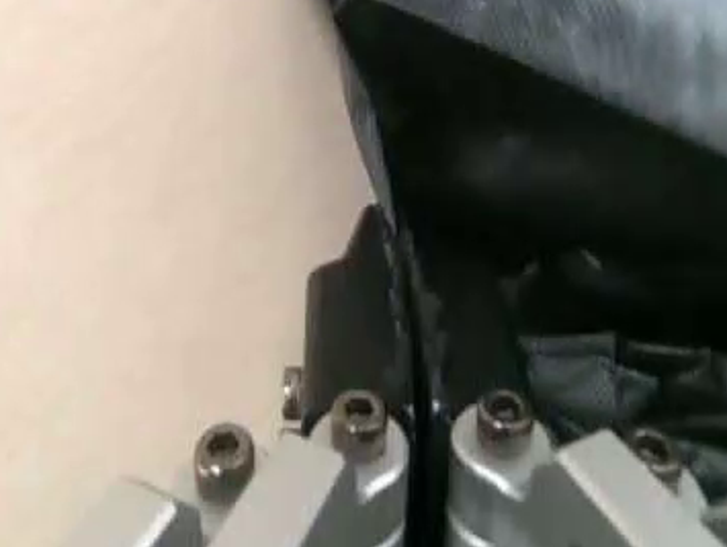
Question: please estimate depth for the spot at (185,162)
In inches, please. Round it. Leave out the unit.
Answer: 8

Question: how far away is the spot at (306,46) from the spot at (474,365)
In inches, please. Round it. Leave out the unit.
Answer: 5

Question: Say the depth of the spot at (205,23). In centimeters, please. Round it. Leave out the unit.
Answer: 19

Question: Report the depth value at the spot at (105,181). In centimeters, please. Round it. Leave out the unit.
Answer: 20

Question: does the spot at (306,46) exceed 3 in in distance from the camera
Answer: yes

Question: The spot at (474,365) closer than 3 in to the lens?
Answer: no

